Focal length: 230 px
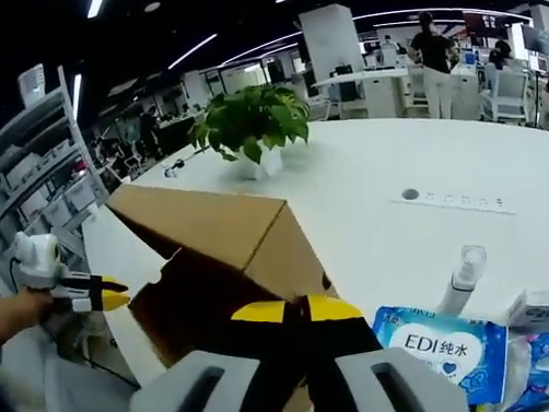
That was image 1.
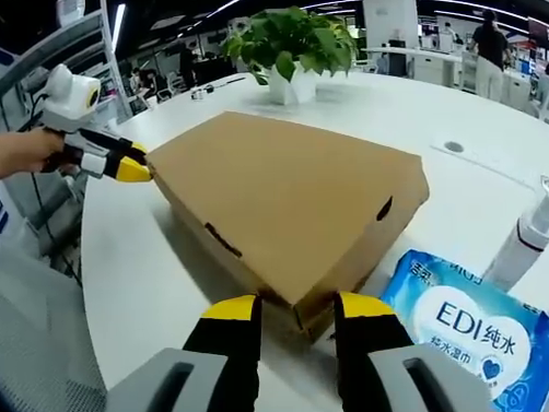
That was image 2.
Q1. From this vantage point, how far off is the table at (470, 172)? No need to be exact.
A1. Its depth is about 256 mm.

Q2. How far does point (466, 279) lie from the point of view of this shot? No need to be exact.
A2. The camera is 122 mm from point (466, 279).

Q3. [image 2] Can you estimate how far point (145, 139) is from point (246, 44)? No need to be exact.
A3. Just about 467 mm.

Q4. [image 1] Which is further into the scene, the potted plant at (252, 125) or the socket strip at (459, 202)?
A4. The potted plant.

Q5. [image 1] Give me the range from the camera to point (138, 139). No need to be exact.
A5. Somewhere near 4983 mm.

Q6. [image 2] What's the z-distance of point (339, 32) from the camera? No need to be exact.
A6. Looks like 463 mm.

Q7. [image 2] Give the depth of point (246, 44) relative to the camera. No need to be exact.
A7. Roughly 490 mm.

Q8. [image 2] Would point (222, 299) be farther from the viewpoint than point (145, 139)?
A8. No

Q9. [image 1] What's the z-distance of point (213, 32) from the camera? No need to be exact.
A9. That's 4003 mm.

